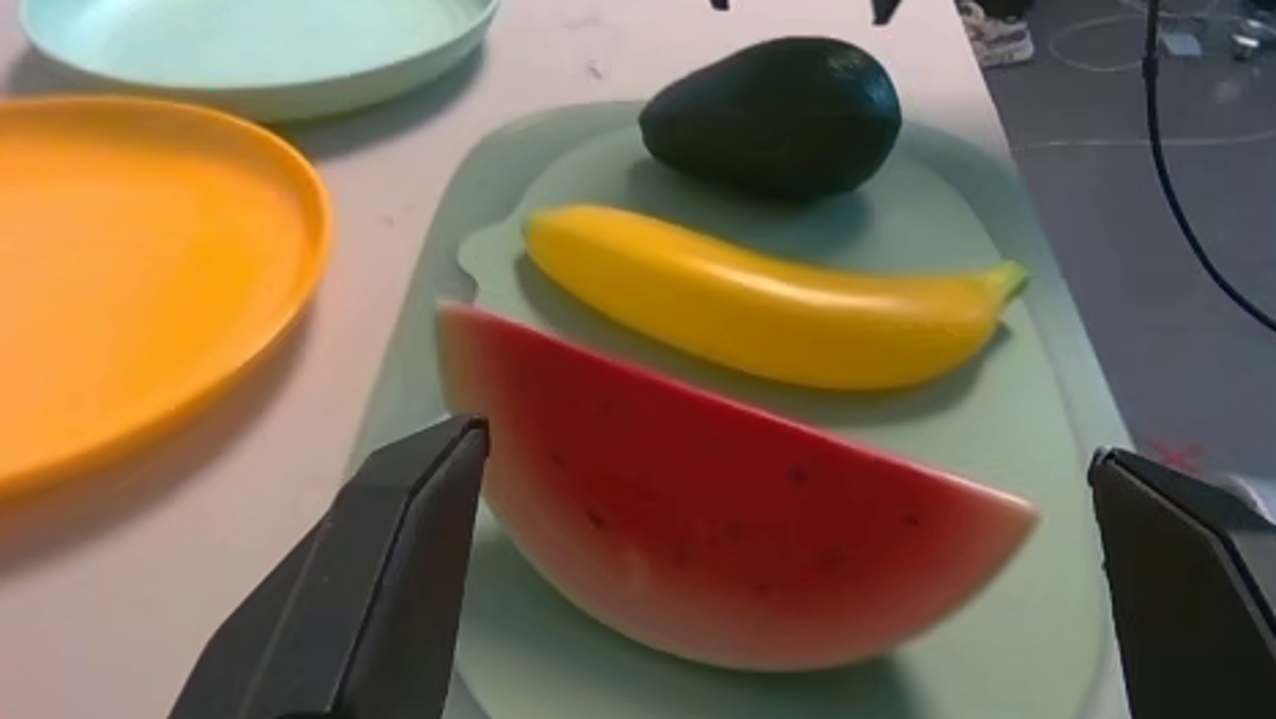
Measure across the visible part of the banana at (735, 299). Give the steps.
Real size: about 13.9 cm
Opposite edges: (549, 274), (987, 335)
Apparent size = sqrt((987 - 549)^2 + (335 - 274)^2) = 442 px
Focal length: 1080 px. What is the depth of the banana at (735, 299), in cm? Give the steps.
Depth = focal length * real size / apparent size = 1080 * 13.9 / 442 = 34.0 cm
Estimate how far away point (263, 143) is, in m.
0.380
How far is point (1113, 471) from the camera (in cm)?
12.0
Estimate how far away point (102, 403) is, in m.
0.300
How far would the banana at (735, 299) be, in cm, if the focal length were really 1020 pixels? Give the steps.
Depth = focal length * real size / apparent size = 1020 * 13.9 / 442 = 32.1 cm
